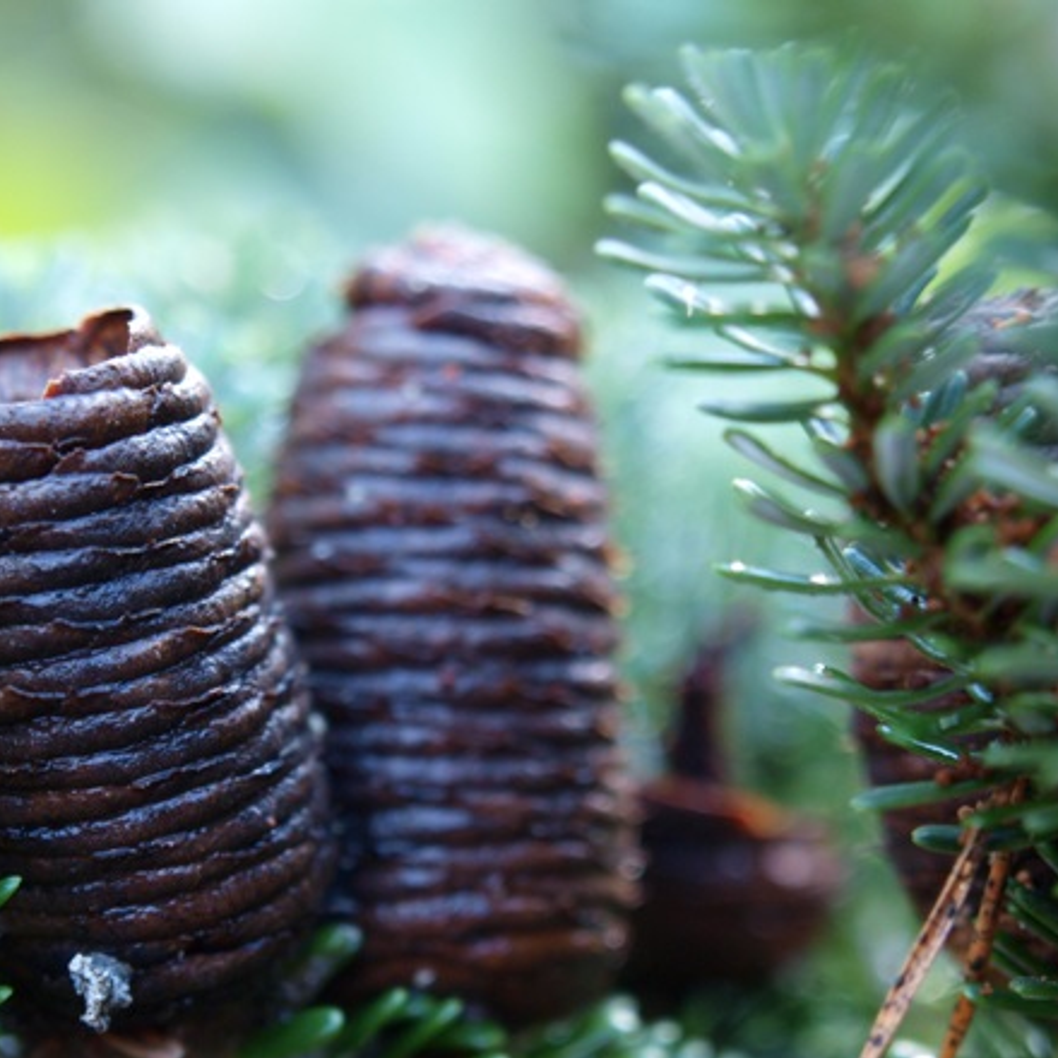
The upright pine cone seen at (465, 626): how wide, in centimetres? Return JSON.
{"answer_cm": 2.8}
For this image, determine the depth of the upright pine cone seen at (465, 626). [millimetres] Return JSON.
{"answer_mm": 212}
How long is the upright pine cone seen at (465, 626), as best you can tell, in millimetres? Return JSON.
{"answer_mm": 73}
